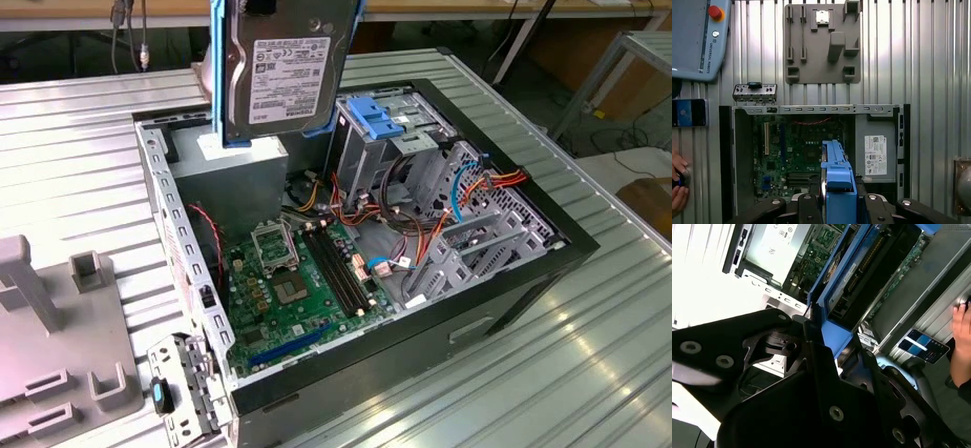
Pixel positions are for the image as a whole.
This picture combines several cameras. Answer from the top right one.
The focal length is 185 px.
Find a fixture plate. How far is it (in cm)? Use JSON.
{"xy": [821, 46], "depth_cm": 50.7}
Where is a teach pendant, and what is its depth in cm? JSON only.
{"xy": [695, 42], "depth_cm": 48.1}
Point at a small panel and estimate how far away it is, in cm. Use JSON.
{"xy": [755, 91], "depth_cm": 38.4}
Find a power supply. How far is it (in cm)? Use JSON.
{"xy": [875, 154], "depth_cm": 36.0}
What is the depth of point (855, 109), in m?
0.343
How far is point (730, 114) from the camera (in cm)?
34.8
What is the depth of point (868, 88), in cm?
51.7
